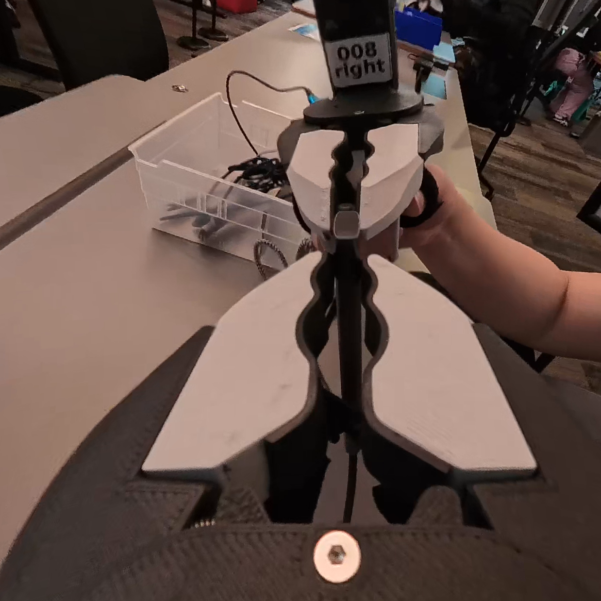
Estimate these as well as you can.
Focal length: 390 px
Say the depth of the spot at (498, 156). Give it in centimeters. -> 282 centimeters.
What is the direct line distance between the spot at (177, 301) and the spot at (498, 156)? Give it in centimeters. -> 315 centimeters.
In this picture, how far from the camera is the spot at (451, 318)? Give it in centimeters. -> 9 centimeters.
